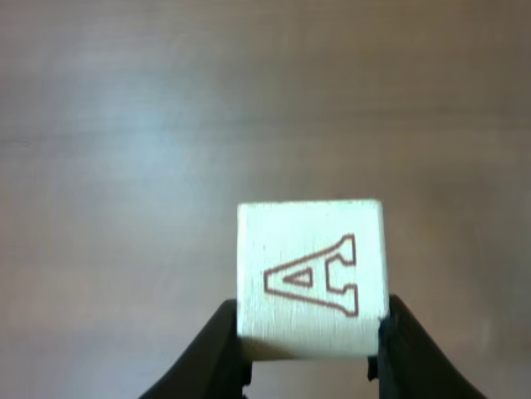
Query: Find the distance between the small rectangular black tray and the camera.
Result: I don't see the small rectangular black tray anywhere in the frame.
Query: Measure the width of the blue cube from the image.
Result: I don't see the blue cube anywhere in the frame.
Query: Point to the lettered cube, then give the depth in centimetres.
Result: (314, 278), 8.5 cm
